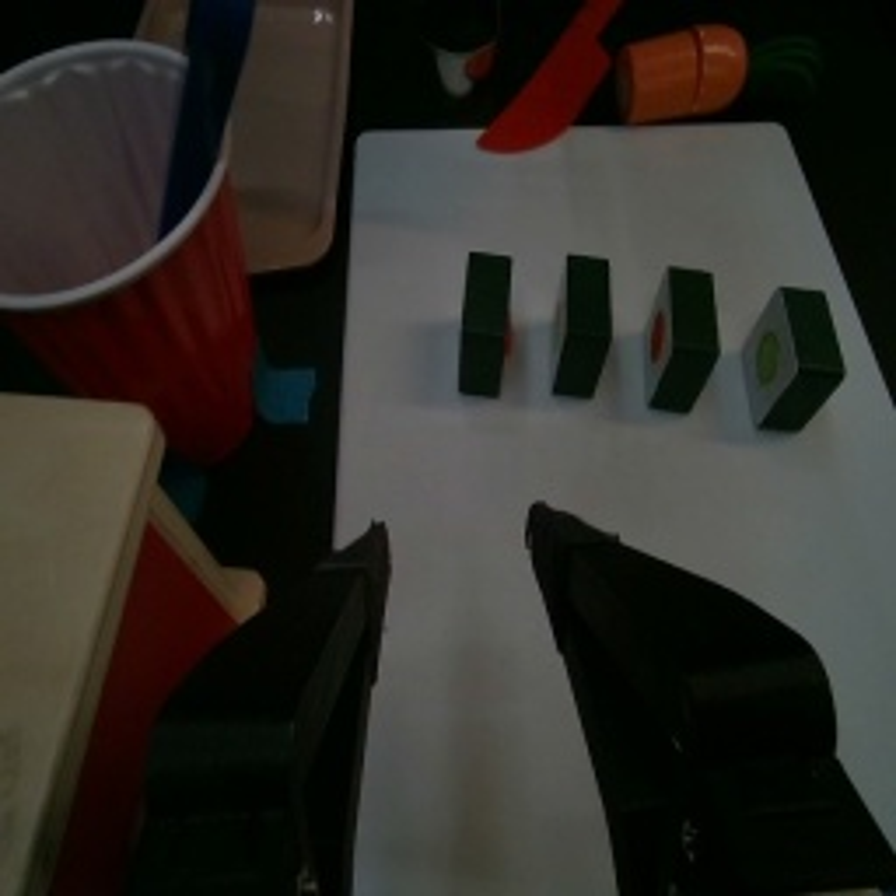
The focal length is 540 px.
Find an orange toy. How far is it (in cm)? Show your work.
Location: (684, 61)
Edges: (619, 81), (747, 65)
Apparent span = sqrt((747 - 619)^2 + (81 - 65)^2) = 129 px
Physical span ≈ 8.0 cm
Depth = focal length * physical span / apparent span = 540 * 8.0 / 129 = 33.5 cm
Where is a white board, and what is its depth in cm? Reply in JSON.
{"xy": [698, 495], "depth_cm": 24.9}
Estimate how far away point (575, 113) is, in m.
0.35
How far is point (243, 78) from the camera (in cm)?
36.3
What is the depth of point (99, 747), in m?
0.13
